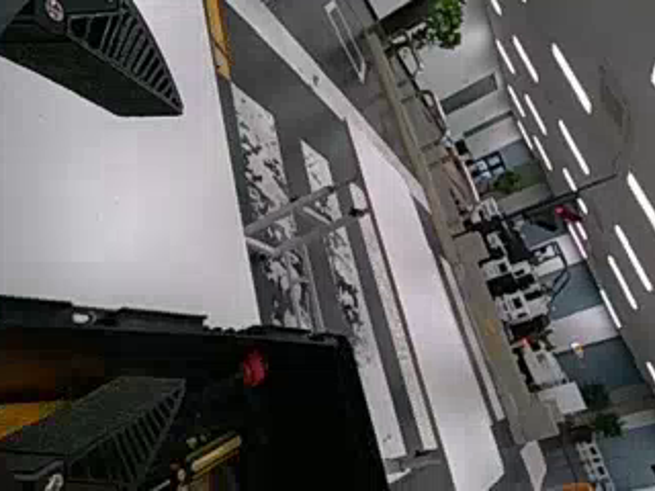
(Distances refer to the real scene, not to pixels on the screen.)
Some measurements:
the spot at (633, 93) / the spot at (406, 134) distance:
324 cm
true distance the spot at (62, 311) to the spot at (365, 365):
251 cm
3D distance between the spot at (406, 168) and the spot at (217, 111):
585 cm
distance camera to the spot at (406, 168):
637 cm
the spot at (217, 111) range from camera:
74 cm
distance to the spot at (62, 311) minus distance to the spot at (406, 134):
-676 cm
